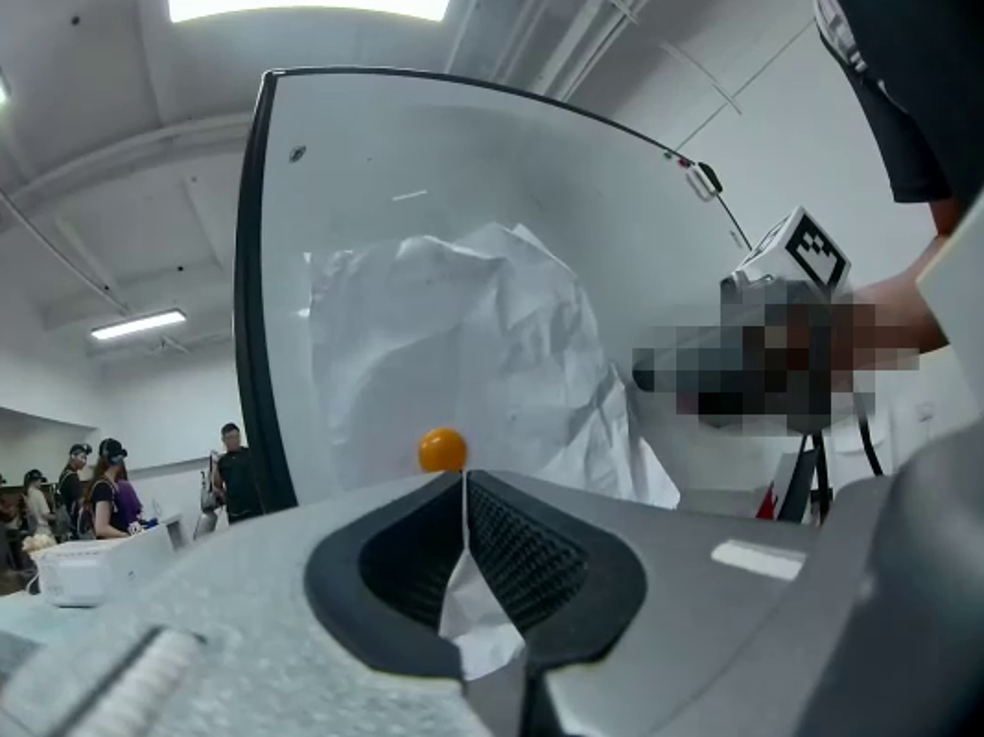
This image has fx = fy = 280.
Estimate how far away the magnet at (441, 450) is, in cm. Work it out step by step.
Physical span ~ 2.9 cm
Opposite edges: (419, 450), (467, 450)
Span in pixels = 467 - 419 = 48 px
Distance from the camera = focal length * physical span / span in pixels = 280 * 2.9 / 48 = 16.9 cm
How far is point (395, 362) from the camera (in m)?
0.179
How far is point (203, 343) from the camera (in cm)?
229.1
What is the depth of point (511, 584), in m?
0.078
